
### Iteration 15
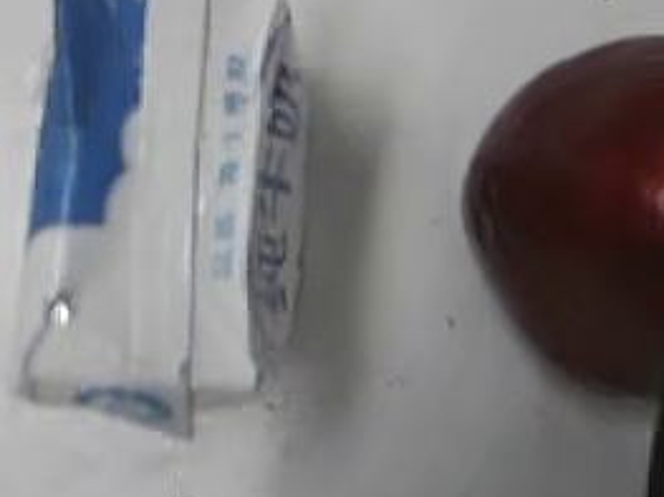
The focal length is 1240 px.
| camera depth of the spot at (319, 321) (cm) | 24.3 |
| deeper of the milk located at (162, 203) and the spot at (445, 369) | spot at (445, 369) |
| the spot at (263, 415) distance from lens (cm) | 24.4 |
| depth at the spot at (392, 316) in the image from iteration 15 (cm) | 24.3 |
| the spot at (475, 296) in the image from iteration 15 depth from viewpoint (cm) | 24.3 |

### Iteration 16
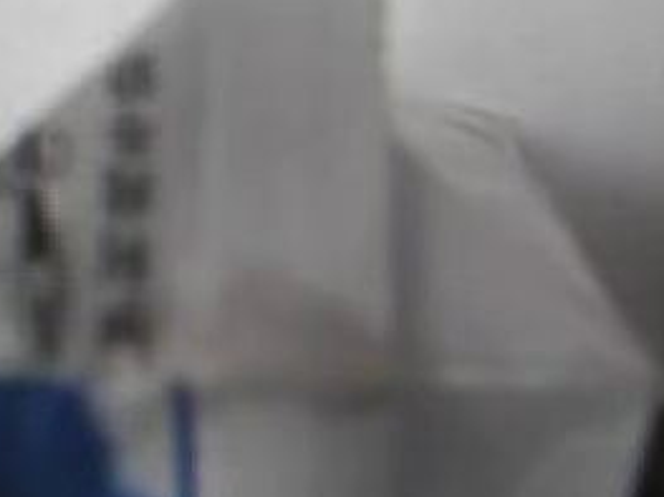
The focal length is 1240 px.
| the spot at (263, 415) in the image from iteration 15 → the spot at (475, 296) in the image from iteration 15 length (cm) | 4.8 |
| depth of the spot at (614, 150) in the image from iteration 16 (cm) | 12.4 |
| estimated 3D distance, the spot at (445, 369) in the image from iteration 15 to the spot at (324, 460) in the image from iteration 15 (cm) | 2.9 |
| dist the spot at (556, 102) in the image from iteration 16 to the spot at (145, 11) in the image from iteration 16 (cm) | 4.3 |
